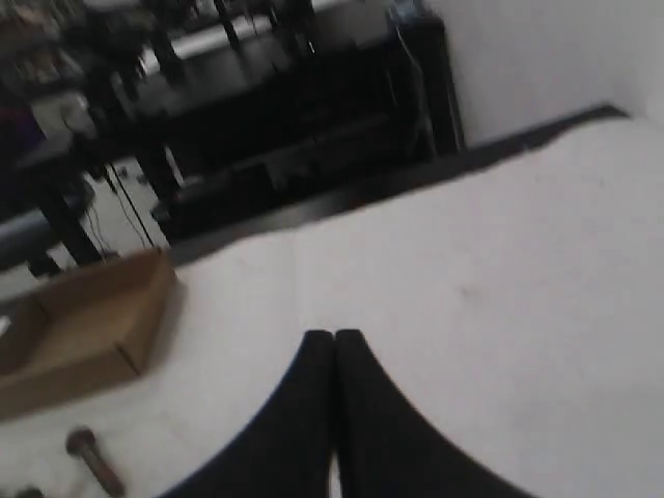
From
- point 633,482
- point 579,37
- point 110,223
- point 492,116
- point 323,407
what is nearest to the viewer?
point 323,407

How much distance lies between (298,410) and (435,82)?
52.52 inches

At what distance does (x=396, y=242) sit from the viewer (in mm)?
422

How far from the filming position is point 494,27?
815mm

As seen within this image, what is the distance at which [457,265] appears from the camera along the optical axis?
14.90 inches

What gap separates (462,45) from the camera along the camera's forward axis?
1029mm

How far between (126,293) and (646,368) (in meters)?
0.426

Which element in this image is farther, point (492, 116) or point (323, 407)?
point (492, 116)

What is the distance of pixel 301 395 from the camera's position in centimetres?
8.6

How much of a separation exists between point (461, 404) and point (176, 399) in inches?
7.45

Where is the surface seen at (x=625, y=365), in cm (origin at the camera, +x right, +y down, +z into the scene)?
(15.8, 7.6, 27.8)

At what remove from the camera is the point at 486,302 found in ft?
1.121

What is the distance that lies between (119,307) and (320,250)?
0.196 m

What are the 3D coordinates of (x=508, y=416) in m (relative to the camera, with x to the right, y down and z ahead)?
(0.093, 0.102, 0.273)

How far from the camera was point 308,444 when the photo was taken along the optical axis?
7.2 cm

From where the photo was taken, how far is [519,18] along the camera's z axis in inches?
27.96

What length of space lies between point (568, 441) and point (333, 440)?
0.673 ft

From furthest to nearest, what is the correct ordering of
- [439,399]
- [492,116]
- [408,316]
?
[492,116]
[408,316]
[439,399]

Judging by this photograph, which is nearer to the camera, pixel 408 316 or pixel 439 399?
pixel 439 399

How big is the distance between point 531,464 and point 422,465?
0.219 meters

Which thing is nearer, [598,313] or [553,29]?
[598,313]

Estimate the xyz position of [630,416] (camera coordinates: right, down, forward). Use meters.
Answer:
(0.148, 0.095, 0.255)

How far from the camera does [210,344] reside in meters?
0.383
